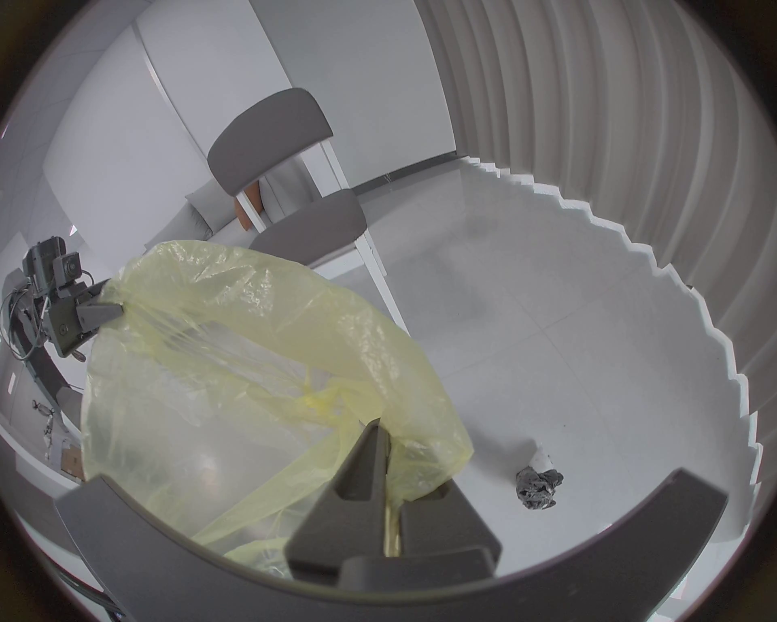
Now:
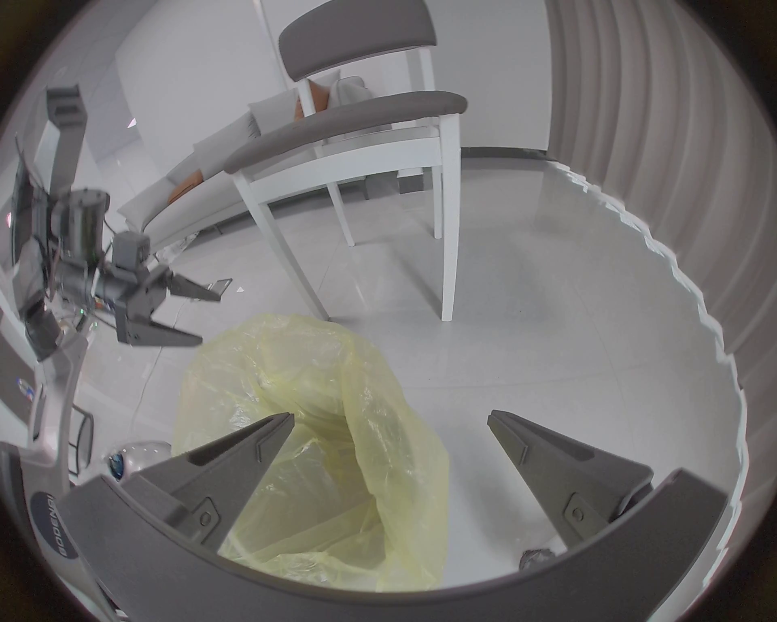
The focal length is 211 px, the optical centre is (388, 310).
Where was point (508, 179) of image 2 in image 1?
[428, 193]
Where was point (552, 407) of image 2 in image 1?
[498, 374]
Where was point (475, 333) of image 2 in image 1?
[431, 342]
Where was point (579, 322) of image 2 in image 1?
[506, 304]
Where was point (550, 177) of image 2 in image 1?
[466, 174]
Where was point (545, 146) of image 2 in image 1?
[454, 146]
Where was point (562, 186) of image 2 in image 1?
[477, 179]
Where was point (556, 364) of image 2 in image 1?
[494, 343]
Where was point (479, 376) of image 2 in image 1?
[441, 371]
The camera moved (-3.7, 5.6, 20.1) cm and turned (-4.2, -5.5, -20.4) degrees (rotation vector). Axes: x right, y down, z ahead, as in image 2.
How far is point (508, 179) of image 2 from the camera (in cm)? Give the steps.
Same point in image 1: (428, 193)
Lens distortion: too large to triangulate
Depth by eye ≈ 106.0 cm
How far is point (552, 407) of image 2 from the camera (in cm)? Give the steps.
Same point in image 1: (498, 374)
Lens distortion: too large to triangulate
Depth by eye ≈ 32.9 cm
